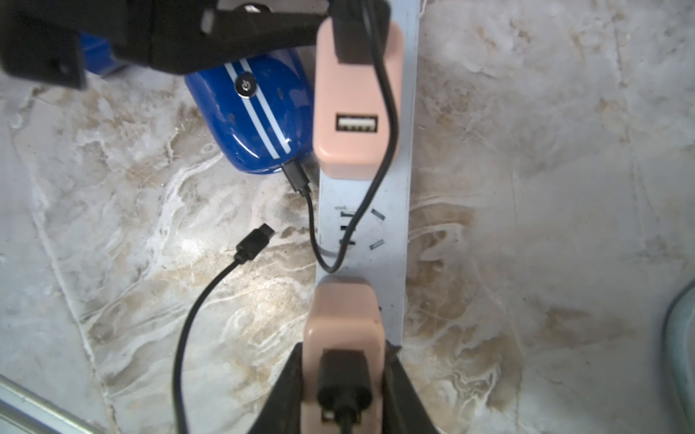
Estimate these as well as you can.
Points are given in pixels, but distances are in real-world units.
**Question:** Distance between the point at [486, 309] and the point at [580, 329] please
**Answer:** 5.8 cm

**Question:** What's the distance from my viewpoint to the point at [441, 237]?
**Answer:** 14.5 cm

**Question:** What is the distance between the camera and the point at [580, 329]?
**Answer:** 14.6 cm

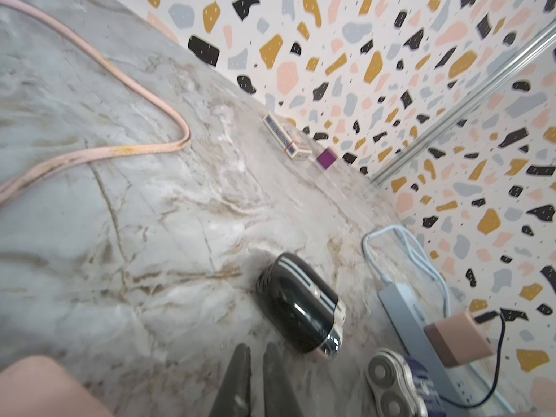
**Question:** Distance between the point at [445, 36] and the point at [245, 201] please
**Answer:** 63.8 cm

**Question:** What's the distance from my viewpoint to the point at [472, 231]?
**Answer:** 68.8 cm

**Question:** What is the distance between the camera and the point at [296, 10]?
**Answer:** 44.4 cm

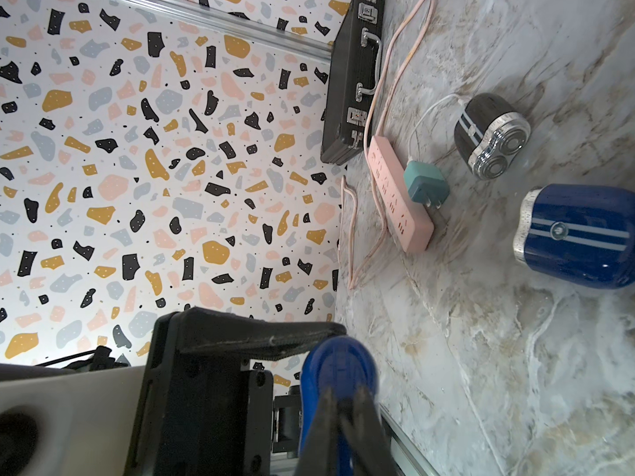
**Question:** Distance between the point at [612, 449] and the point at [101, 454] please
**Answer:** 26.2 cm

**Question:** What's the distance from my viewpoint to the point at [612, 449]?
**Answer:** 15.5 cm

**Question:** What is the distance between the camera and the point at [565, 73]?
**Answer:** 20.1 cm

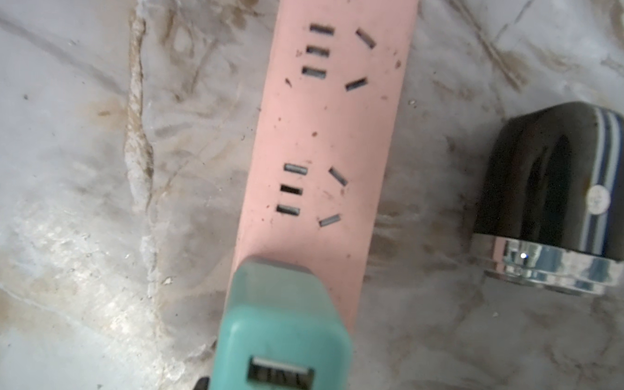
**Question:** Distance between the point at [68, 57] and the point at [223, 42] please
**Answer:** 5.8 cm

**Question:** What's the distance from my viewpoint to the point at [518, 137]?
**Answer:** 14.6 cm

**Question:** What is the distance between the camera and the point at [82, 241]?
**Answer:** 10.7 cm

